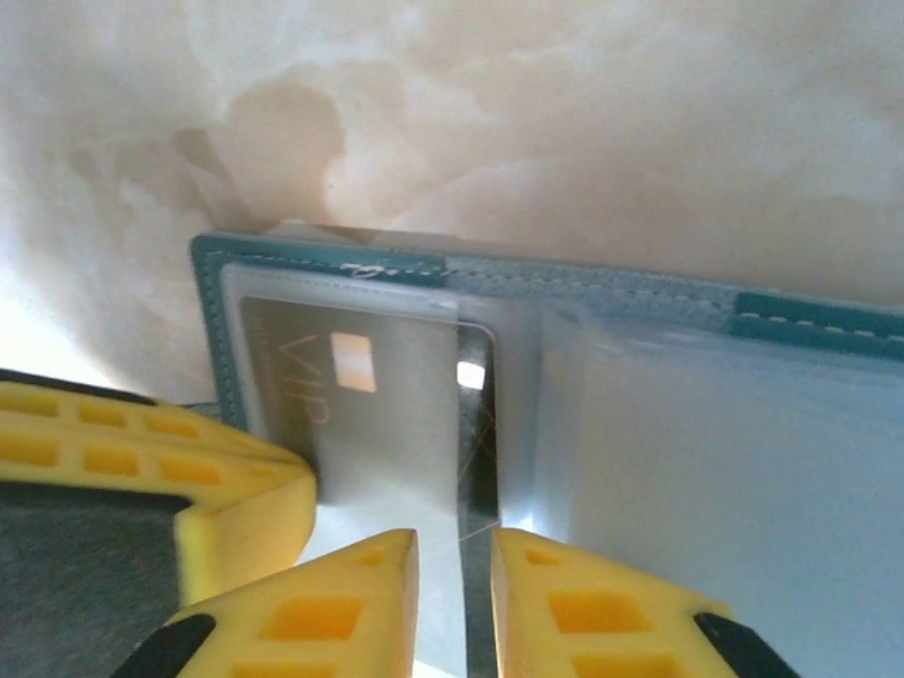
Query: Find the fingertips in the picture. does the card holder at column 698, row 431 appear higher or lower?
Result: In the picture, the card holder at column 698, row 431 appears higher than the fingertips.
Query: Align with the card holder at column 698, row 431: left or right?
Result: Right, that's it.
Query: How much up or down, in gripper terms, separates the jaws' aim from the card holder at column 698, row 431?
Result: Estimate: 2.6 centimetres up.
